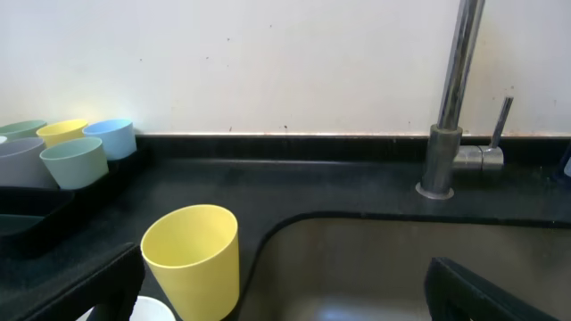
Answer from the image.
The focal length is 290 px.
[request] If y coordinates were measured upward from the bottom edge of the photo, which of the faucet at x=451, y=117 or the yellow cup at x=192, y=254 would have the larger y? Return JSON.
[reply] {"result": "the faucet"}
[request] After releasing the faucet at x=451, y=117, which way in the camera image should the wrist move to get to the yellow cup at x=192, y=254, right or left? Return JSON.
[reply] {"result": "left"}
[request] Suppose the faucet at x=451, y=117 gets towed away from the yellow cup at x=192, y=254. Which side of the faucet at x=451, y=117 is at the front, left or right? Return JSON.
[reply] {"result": "right"}
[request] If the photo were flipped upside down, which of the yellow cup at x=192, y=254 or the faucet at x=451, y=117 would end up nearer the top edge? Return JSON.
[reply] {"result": "the yellow cup"}
